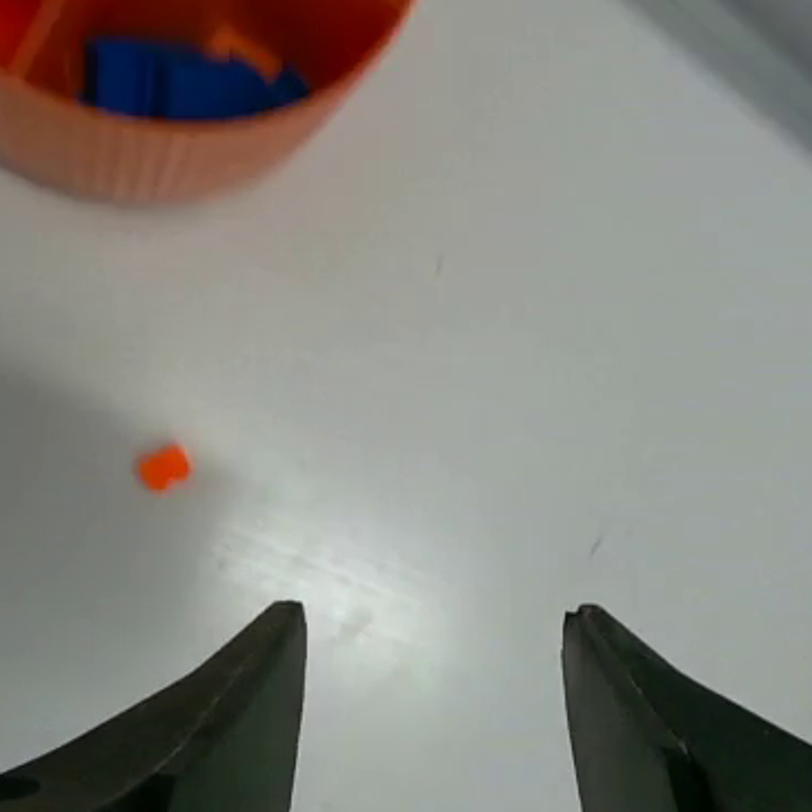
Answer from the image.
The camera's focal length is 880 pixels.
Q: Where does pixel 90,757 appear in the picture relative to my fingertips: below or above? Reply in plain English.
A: Pixel 90,757 appears below the fingertips in the picture.
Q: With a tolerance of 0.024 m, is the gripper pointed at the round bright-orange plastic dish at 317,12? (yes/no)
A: No.
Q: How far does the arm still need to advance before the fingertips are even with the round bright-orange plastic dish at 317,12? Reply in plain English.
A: Moving straight along its axis, the tool tip reaches the level of the round bright-orange plastic dish at 317,12 after 189 mm.
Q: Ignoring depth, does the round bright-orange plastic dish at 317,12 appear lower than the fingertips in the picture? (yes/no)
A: No.
